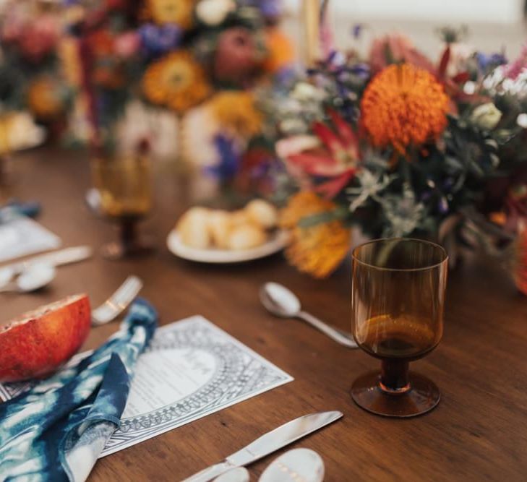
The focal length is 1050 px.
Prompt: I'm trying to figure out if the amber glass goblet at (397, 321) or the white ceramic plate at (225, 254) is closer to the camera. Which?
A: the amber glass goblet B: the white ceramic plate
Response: A

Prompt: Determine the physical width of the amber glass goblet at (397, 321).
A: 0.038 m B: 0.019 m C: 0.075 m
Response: C

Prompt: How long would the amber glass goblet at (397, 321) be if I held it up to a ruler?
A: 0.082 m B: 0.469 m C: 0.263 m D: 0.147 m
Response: D

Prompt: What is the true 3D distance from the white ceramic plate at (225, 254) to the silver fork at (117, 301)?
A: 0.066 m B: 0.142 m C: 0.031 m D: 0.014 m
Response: B

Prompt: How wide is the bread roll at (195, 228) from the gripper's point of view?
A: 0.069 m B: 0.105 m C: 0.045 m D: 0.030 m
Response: C

